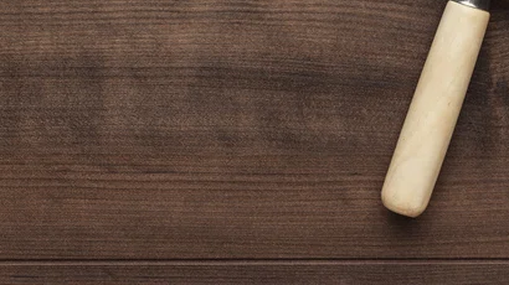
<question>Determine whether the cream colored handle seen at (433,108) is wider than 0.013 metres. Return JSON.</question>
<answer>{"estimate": true}</answer>
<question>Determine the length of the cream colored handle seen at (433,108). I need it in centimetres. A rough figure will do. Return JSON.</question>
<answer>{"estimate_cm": 11}</answer>
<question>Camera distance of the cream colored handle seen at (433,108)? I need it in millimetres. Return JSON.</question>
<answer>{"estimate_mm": 643}</answer>
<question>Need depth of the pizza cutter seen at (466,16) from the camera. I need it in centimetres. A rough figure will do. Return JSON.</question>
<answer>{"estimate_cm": 64}</answer>
